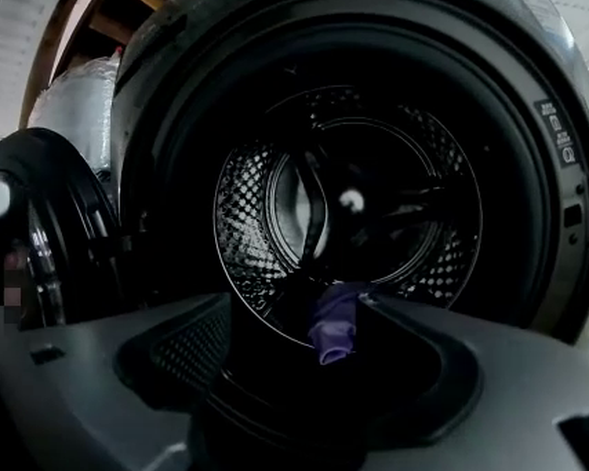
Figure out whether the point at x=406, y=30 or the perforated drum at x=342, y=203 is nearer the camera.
The point at x=406, y=30

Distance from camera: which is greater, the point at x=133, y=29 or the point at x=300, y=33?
The point at x=133, y=29

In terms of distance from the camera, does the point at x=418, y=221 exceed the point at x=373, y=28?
Yep

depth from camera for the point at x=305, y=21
Approx. 11.5 cm

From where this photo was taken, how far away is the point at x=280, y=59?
Approx. 14.4 cm

